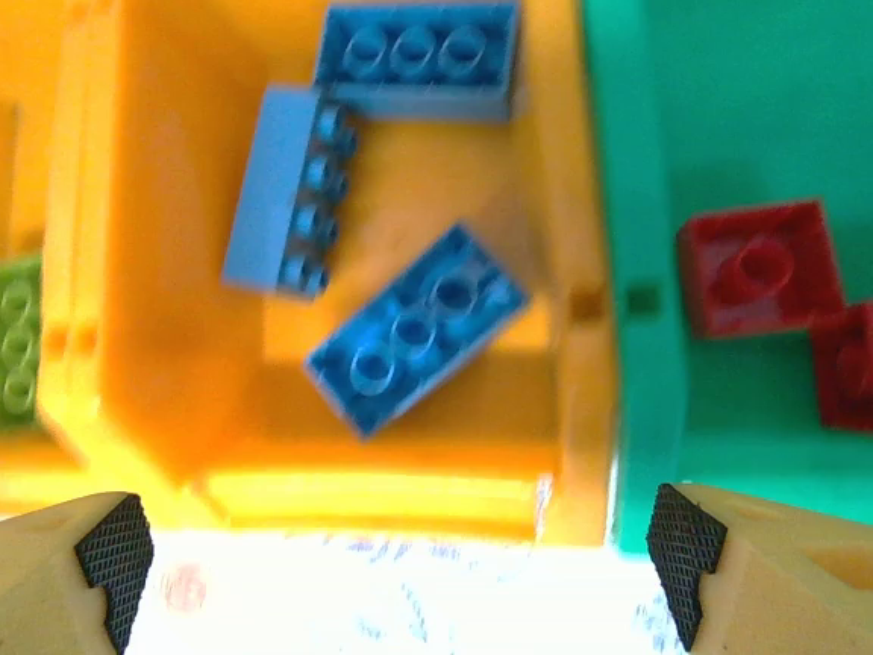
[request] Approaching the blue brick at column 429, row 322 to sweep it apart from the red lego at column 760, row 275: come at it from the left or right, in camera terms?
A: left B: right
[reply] B
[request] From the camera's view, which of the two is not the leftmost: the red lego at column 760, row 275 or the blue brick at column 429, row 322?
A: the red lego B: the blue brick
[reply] A
